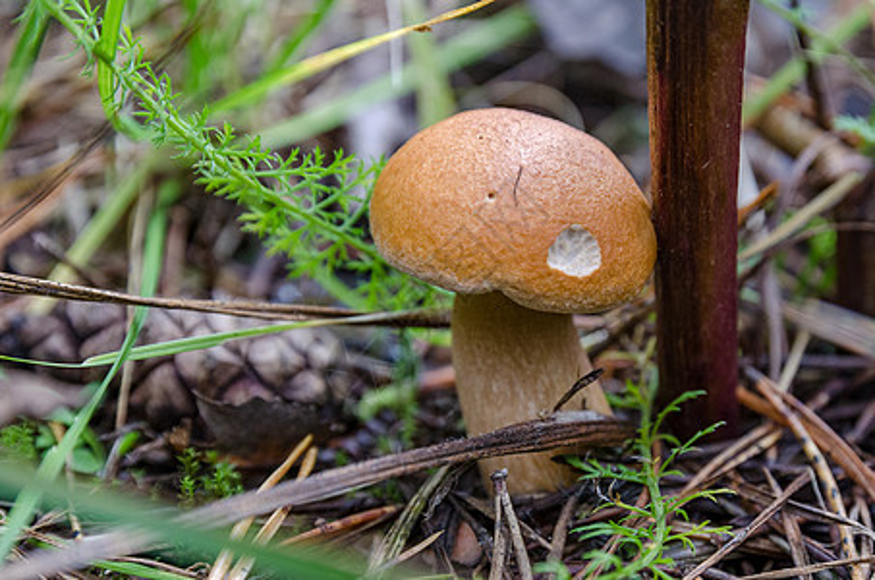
What's the distance to the white spot on cap located at [574, 252] from the camera position? In centimetres, please. Roughly is fine.
Answer: approx. 17 centimetres
Give the 3D distance separating the green shoot located at [205, 478] and the white spot on cap located at [574, 252]. In centimetres, please. Roughly is fine.
Answer: approx. 9 centimetres
Camera-to-thin green plant stem located at [228, 335] range? In centimetres, please. Roughly is fine.
Answer: approx. 19 centimetres
distance from the thin green plant stem located at [228, 335] to the mushroom located at [514, 260]? In centimetres, please. Roughly is fine.
Answer: approx. 6 centimetres
Do you think the mushroom located at [514, 260] or the green shoot located at [205, 478] is closer to the camera?
Answer: the mushroom
Say whether the white mushroom stem located at [516, 377] is located less than 10 centimetres from the camera that shot this. (yes/no)
Answer: no
In this picture, how far from the camera is the small stick located at [344, 524]? In centimetres, please. Roughly is fine.
Answer: approx. 19 centimetres
What depth does the camera see the spot at [321, 391] at? In centimetres, please. Roughly is fine.
Answer: approx. 22 centimetres
